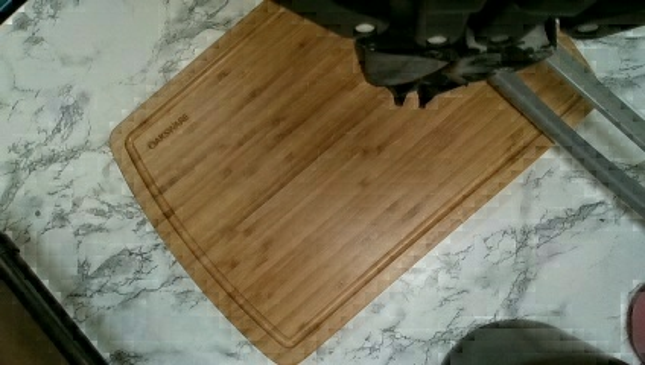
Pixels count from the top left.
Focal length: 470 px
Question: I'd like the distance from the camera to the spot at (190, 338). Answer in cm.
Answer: Approximately 45.5 cm.

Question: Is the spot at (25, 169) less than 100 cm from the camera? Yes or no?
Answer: Yes.

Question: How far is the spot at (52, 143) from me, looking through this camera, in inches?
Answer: About 19.6 in.

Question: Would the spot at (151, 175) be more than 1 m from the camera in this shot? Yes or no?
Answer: No.

